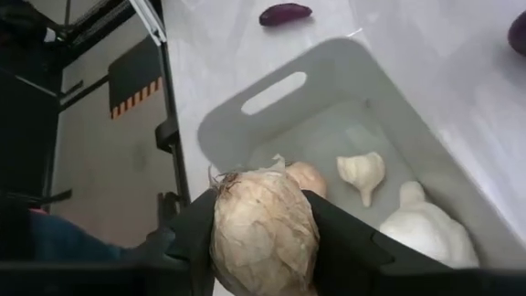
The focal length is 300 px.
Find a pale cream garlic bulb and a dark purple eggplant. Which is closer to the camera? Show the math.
Pale cream garlic bulb: at (265, 235), depth ≈ 8.2 cm
Dark purple eggplant: at (285, 12), depth ≈ 33.0 cm
Depths: 8.2 < 33.0
Closer: pale cream garlic bulb
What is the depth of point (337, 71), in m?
0.232
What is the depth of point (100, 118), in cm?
196.4
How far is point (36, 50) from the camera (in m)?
0.543
